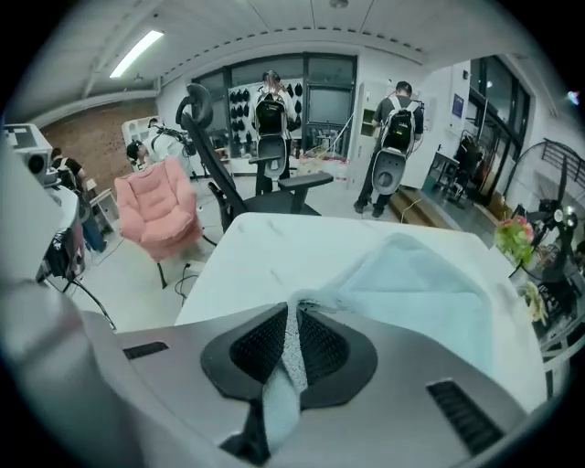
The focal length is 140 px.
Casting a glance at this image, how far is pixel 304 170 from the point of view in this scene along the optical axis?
2387 millimetres

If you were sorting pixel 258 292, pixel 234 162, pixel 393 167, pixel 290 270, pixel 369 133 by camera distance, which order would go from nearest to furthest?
pixel 258 292
pixel 290 270
pixel 393 167
pixel 369 133
pixel 234 162

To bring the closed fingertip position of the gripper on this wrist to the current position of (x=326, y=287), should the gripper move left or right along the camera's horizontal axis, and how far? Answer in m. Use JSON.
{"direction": "right", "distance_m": 0.047}

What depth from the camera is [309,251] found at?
0.659 ft

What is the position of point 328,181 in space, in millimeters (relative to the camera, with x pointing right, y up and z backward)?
(146, 235, -551)

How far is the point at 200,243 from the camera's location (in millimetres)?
1251

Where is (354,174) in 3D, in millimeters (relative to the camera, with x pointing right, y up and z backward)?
(1026, 1075, -2135)

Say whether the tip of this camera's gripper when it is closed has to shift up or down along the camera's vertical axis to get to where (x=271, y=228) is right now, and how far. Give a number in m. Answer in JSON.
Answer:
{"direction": "up", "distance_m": 0.067}

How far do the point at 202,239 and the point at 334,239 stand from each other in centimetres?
147.9

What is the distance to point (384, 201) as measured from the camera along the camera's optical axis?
155.3 centimetres

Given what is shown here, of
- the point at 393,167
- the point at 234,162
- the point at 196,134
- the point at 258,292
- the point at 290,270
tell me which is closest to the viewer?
the point at 258,292

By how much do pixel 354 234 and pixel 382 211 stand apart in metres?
1.803

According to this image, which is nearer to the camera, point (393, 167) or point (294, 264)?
point (294, 264)

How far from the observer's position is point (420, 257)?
0.189m

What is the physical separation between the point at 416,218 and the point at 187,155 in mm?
3524

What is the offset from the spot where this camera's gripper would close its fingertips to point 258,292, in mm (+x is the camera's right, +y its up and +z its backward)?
(-35, -11, -46)

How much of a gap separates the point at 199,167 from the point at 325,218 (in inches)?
148.47

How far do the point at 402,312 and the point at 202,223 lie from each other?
6.383ft

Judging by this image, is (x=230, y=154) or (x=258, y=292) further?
(x=230, y=154)

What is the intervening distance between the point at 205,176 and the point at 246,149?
1.218 m

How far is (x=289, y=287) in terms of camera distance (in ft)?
0.521

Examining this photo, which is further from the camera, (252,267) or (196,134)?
(196,134)

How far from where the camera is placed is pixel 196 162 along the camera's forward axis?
265.2 centimetres

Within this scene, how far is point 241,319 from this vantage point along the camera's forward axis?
0.245 ft

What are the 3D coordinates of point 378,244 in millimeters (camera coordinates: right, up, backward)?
(144, -13, -214)

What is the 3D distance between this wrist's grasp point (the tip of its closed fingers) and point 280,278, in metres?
0.062

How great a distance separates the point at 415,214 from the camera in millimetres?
1571
